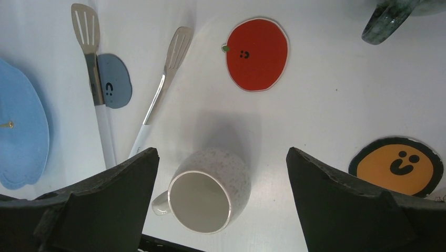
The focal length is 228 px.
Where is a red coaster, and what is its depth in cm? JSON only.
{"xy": [256, 53], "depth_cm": 28.2}
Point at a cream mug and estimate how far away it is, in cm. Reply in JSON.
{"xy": [203, 194], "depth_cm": 31.3}
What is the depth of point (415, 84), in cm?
23.9
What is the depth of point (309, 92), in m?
0.274
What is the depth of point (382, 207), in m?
0.060
